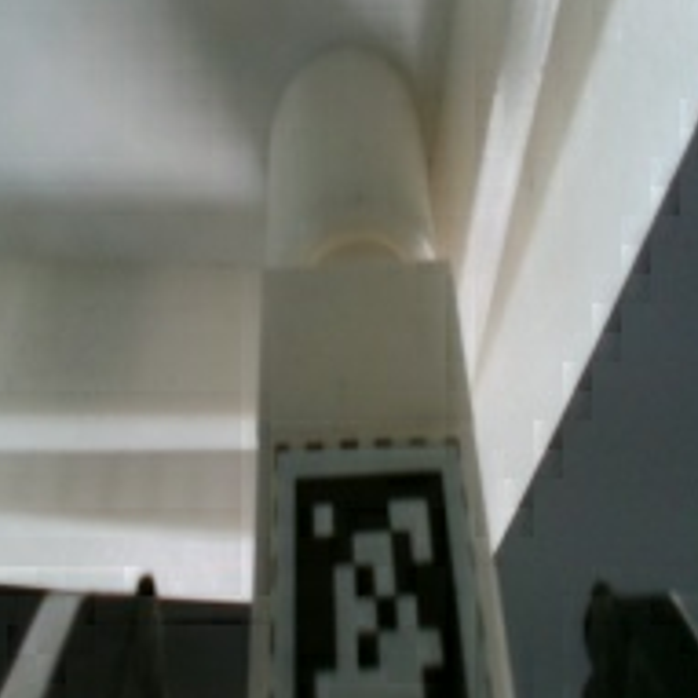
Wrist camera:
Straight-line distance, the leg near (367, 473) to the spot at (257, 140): 0.06m.
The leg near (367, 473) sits 0.08m from the camera.
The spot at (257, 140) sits 0.12m from the camera.
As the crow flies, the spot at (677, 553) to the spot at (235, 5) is 0.20m.
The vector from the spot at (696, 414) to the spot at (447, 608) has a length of 0.14m.
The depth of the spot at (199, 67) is 0.12m.
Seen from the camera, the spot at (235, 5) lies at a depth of 0.11m.
